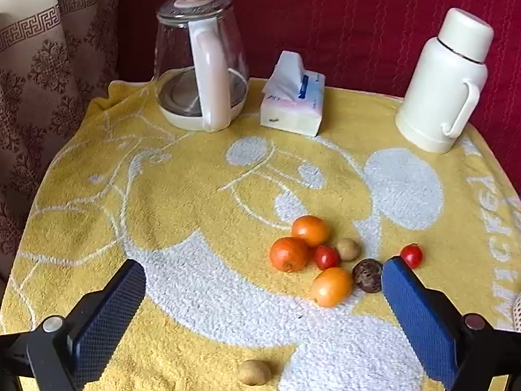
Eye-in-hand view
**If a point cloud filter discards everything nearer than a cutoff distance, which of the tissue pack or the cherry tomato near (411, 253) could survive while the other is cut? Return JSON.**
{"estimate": "the tissue pack"}

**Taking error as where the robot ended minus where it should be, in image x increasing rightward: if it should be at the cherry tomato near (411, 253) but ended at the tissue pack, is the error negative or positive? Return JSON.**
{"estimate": "negative"}

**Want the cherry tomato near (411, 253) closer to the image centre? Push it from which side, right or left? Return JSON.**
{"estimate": "right"}

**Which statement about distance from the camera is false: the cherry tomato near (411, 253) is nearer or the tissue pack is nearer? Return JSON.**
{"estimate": "the tissue pack is nearer"}

